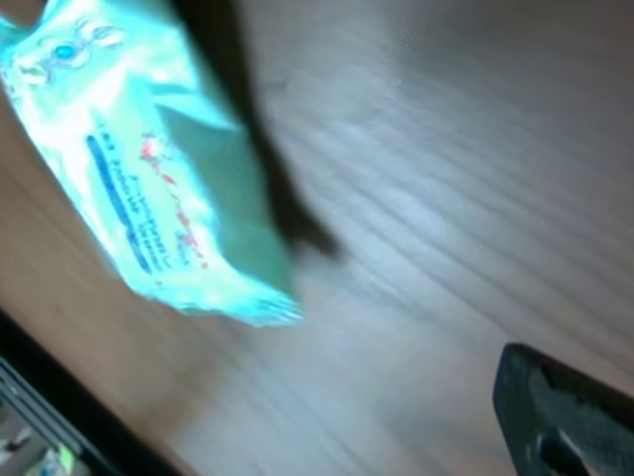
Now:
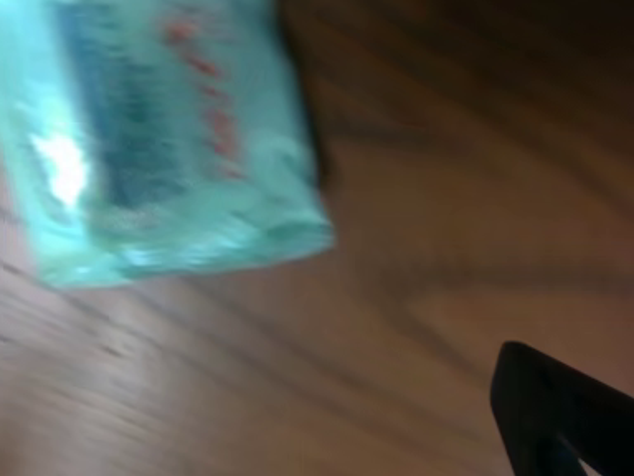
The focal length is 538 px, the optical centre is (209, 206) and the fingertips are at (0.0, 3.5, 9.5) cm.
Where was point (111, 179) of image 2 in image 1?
[136, 252]
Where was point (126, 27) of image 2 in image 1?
[121, 156]
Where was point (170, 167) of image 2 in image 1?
[161, 250]
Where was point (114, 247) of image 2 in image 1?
[148, 295]
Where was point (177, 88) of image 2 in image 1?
[155, 192]
